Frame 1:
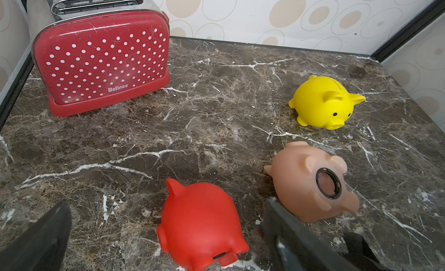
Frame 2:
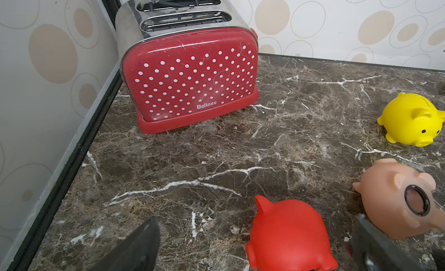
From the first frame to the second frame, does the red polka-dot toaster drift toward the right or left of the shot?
right
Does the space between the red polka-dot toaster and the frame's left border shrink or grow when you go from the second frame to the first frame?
shrink
